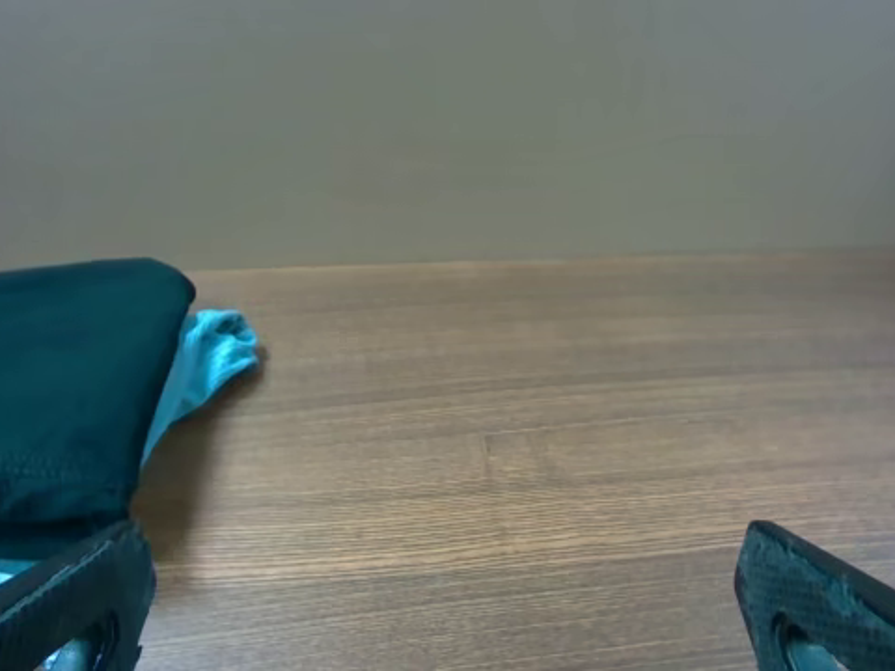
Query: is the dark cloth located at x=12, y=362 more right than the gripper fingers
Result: no
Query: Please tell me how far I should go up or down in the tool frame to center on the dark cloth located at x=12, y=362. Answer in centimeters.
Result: Move the gripper 9.3 cm down.
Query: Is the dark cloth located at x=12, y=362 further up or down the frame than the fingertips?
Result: In the frame, the dark cloth located at x=12, y=362 appears further up.
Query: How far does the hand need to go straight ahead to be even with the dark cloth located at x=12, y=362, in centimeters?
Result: Something like 23.3 cm.
